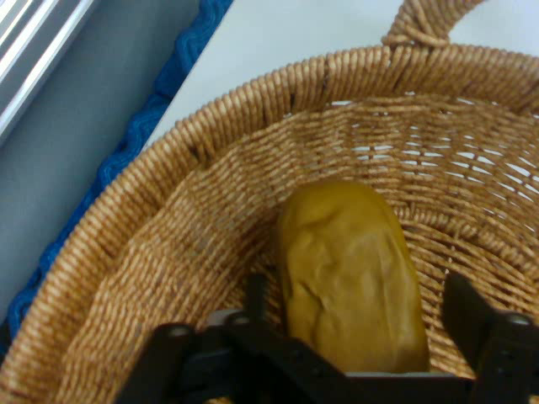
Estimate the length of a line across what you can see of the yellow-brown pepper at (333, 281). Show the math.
True size ≈ 4.7 cm
Edges: (283, 289), (415, 270)
Size in the image = √((415 − 283)² + (289 − 270)²) = 133 px
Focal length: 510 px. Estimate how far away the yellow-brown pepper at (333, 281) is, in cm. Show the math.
Distance = focal length × true size ÷ size in the image = 510 × 4.7 ÷ 133 = 18.0 cm
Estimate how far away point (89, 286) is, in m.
0.17
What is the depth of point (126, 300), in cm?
19.8
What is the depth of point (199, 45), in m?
0.54
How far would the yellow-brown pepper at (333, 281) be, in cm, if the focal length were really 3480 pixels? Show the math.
Distance = focal length × true size ÷ size in the image = 3480 × 4.7 ÷ 133 = 123.0 cm
